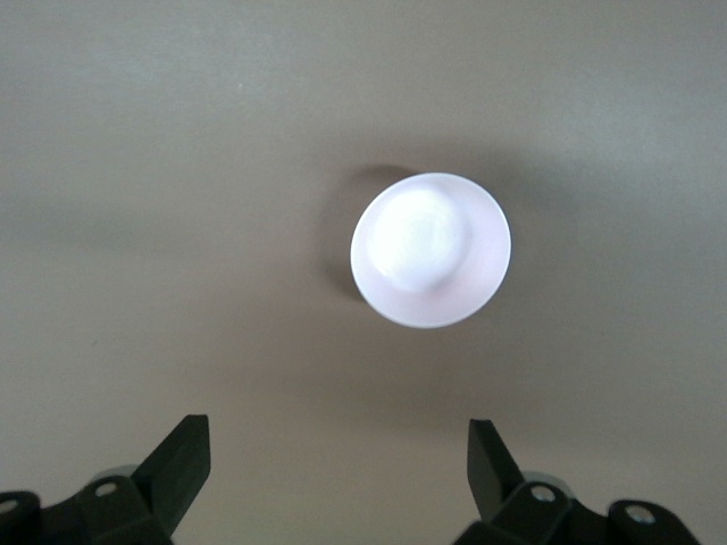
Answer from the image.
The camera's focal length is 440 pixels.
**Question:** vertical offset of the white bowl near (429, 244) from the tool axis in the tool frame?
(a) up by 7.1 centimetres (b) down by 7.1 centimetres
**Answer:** a

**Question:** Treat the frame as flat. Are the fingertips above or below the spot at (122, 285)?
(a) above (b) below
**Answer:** b

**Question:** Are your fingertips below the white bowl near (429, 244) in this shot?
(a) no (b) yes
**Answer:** b

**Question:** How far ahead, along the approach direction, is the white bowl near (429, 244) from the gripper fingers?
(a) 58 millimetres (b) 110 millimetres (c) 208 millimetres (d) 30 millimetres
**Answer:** c

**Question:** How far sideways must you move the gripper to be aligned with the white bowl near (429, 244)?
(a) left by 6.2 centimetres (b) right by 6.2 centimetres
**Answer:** b

